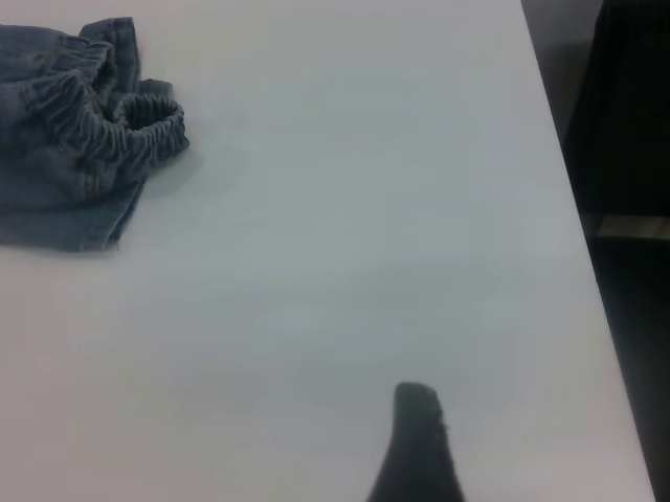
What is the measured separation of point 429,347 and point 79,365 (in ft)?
0.796

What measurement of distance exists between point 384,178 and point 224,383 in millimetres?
217

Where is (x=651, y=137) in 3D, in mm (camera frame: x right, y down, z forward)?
(420, -157, 838)

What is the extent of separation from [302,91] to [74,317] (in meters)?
0.284

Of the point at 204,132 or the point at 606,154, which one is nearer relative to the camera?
the point at 204,132

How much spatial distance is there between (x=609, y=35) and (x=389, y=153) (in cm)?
39.3

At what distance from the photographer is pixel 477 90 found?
0.591 m

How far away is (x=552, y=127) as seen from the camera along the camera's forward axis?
565 millimetres

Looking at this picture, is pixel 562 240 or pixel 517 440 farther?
pixel 562 240

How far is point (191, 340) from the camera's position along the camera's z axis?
450 millimetres

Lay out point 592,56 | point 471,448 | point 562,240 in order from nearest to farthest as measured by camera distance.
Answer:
point 471,448 → point 562,240 → point 592,56

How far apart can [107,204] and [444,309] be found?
274 mm

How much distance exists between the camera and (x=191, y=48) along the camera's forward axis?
628mm

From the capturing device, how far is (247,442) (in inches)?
16.12

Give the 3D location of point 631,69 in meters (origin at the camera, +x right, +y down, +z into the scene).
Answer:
(0.362, -0.226, 0.771)

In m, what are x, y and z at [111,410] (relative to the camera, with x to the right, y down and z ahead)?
(-0.144, 0.101, 0.423)

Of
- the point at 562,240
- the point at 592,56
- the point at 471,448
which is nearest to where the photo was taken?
the point at 471,448

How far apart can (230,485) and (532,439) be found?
19.4cm

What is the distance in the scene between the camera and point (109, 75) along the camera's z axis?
54.8cm

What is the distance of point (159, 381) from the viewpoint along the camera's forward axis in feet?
1.421

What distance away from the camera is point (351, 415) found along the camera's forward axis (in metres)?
0.419

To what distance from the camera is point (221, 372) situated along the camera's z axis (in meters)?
0.436
